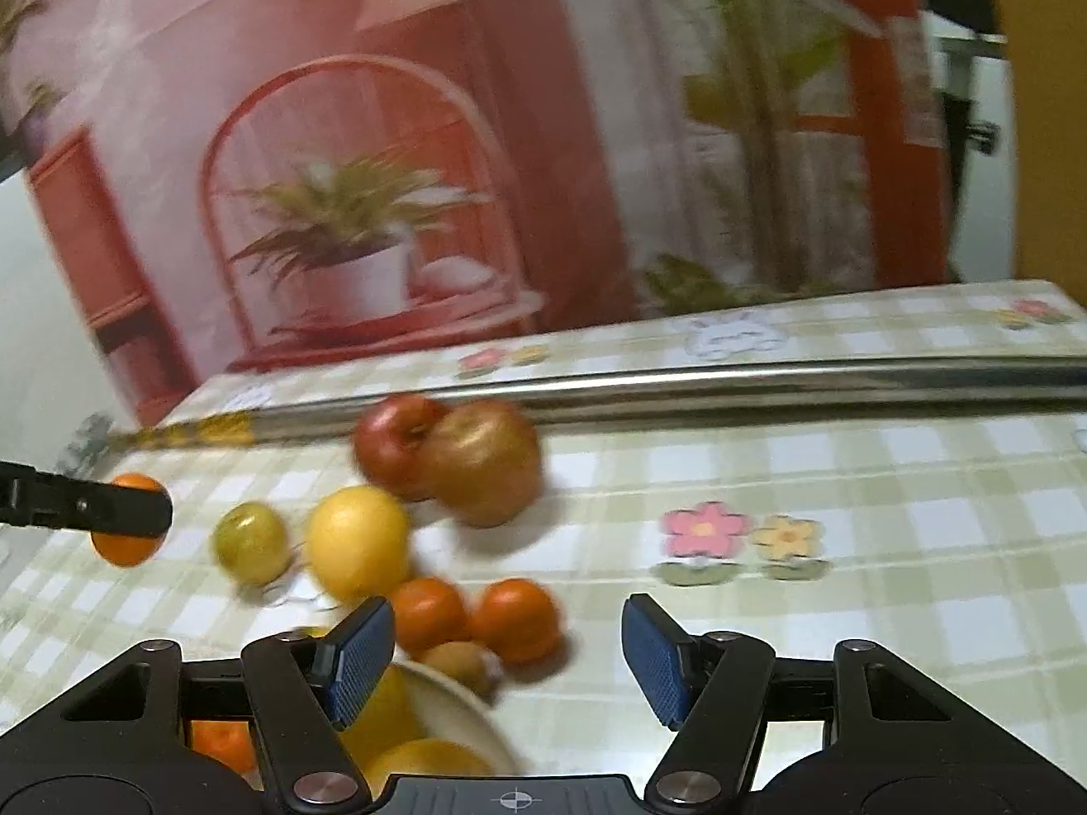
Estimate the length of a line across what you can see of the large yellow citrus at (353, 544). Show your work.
True span ~ 4.9 cm
Endpoints: (306, 544), (408, 544)
Apparent span = 408 - 306 = 102 px
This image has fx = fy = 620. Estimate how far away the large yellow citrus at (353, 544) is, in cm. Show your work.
Distance = focal length * true span / apparent span = 620 * 4.9 / 102 = 29.8 cm
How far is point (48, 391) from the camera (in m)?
1.158
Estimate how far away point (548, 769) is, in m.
0.203
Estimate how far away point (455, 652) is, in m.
0.236
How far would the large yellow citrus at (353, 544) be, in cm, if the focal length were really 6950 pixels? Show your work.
Distance = focal length * true span / apparent span = 6950 * 4.9 / 102 = 333.9 cm
